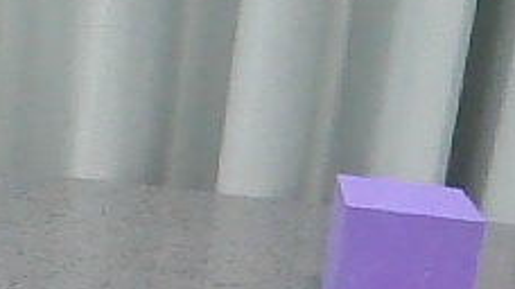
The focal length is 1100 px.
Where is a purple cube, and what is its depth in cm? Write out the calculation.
Location: (405, 240)
Opposite edges: (329, 252), (477, 271)
Size in pixels = √((477 - 329)² + (271 - 252)²) = 149 px
Real size ≈ 6.4 cm
Depth = focal length × real size / size in pixels = 1100 × 6.4 / 149 = 47.2 cm
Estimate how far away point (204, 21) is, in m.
0.733
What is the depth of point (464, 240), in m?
0.477
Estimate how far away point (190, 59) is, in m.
0.741
